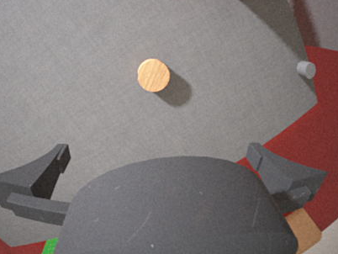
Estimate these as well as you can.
Q1. I'd like the distance from the camera to the cylinder at (153, 75). Report lengths in inches.
A1. 11.8 inches.

Q2. Say the depth of pixel (158, 116). Report lengths in inches.
A2. 13.9 inches.

Q3. By how much does the camera's distance to pixel (210, 132) exceed its distance to pixel (78, 6) in inches?
A3. 5.0 inches.

